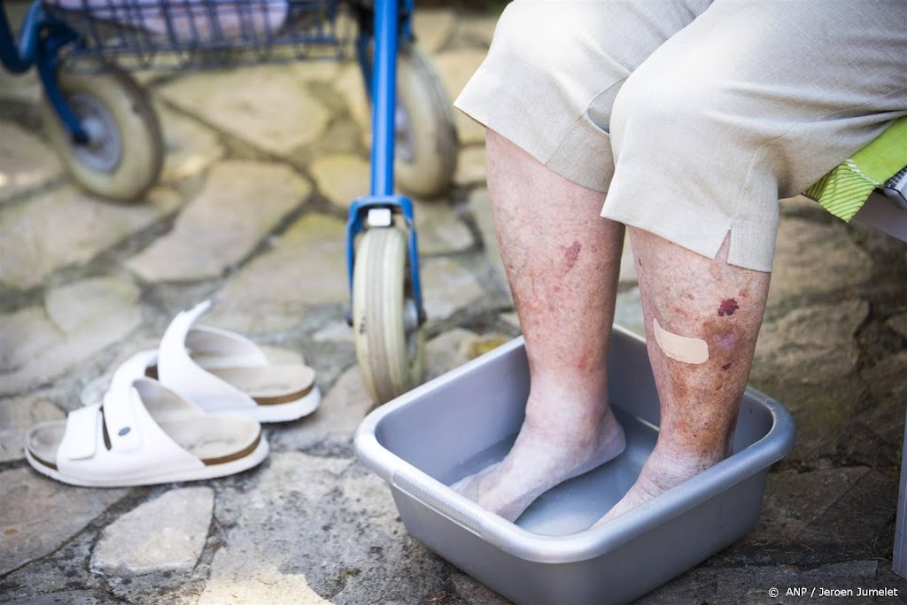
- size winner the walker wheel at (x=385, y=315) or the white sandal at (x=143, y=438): white sandal
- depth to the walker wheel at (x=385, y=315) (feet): 5.5
